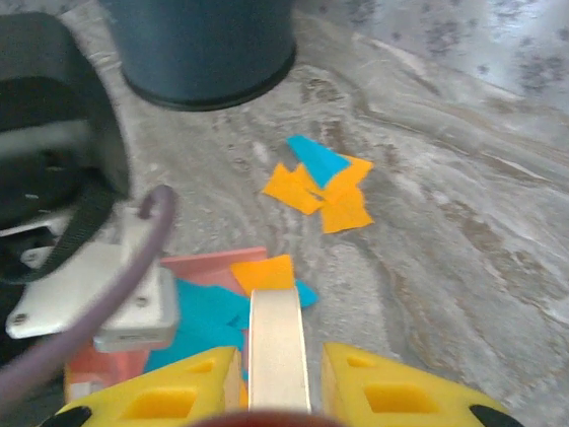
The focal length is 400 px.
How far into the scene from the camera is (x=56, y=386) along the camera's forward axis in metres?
0.199

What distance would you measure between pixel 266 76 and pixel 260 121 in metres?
0.059

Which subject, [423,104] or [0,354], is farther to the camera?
[423,104]

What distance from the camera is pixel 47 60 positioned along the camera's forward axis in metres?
0.116

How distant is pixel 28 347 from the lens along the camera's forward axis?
0.597 ft

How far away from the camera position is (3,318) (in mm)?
180

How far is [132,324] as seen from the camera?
194 millimetres

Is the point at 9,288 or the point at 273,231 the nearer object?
the point at 9,288

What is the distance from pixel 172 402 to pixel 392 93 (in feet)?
1.525

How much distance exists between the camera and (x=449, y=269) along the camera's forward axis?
343mm

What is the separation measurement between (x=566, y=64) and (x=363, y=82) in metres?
0.209

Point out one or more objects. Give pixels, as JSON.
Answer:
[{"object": "cream flat-handled brush", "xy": [279, 340]}]

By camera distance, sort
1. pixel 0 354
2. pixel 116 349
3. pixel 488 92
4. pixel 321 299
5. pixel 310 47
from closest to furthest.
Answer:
pixel 0 354 → pixel 116 349 → pixel 321 299 → pixel 488 92 → pixel 310 47

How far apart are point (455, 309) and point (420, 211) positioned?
0.320ft

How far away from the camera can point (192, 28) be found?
1.270 feet

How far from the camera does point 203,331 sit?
0.308 metres

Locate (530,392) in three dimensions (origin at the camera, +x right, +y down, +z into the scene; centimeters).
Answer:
(17.7, 12.9, 28.7)

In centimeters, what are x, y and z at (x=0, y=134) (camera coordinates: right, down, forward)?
(-8.6, -2.4, 11.7)
